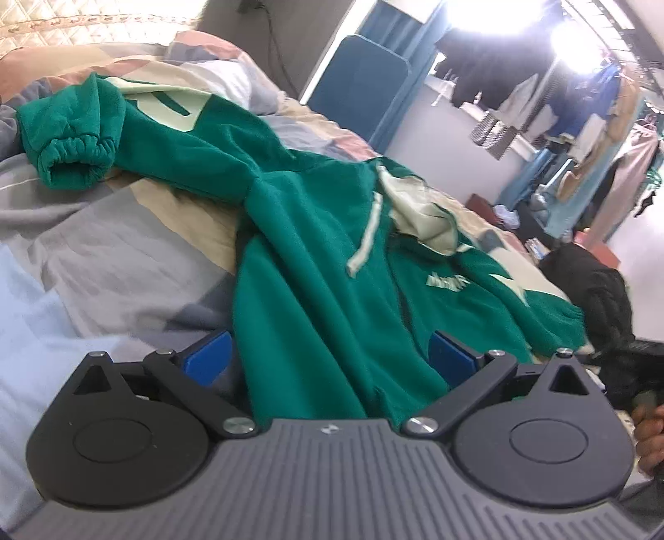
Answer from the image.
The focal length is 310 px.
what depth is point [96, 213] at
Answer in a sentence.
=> Point [96, 213] appears at a camera distance of 24.5 cm.
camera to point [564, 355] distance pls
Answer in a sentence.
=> The scene depth at point [564, 355] is 7.9 cm.
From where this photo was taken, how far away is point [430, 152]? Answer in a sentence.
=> From the viewpoint of this photo, point [430, 152] is 229.9 cm away.
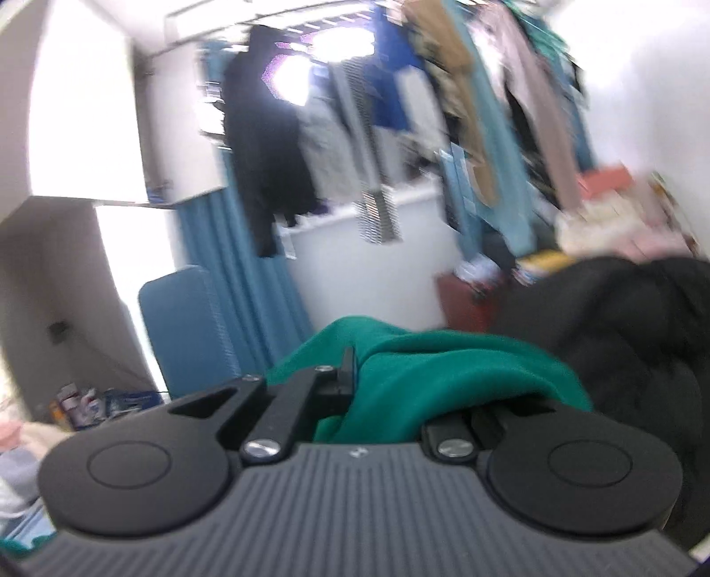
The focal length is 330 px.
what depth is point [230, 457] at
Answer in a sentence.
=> Point [230, 457] appears at a camera distance of 5.4 cm.
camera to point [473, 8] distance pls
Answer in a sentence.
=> The scene depth at point [473, 8] is 112.3 cm.
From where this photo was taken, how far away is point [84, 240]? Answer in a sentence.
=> From the viewpoint of this photo, point [84, 240] is 104.6 cm away.
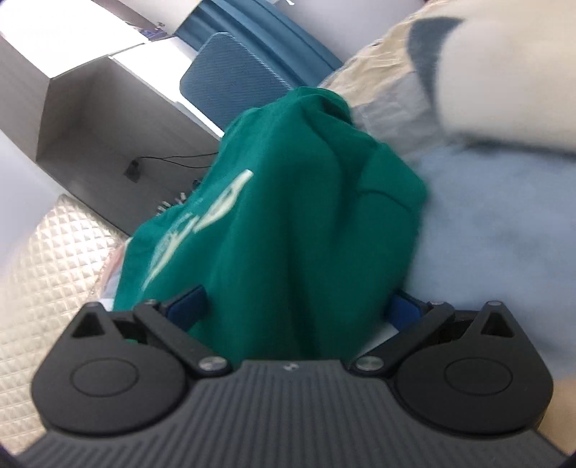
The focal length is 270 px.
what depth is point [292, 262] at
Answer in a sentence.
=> Point [292, 262] appears at a camera distance of 12.4 cm.
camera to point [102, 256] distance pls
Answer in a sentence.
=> The scene depth at point [102, 256] is 89.3 cm.
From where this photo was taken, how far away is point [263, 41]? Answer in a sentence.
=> From the viewpoint of this photo, point [263, 41] is 149.4 cm away.
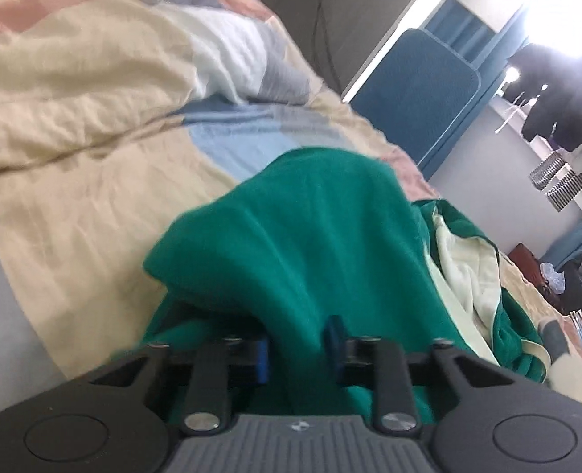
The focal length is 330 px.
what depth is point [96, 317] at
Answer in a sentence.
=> Point [96, 317] appears at a camera distance of 16.3 cm.
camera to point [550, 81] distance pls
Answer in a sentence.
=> The scene depth at point [550, 81] is 93.7 cm.
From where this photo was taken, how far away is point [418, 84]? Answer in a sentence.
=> From the viewpoint of this photo, point [418, 84] is 110.8 cm away.
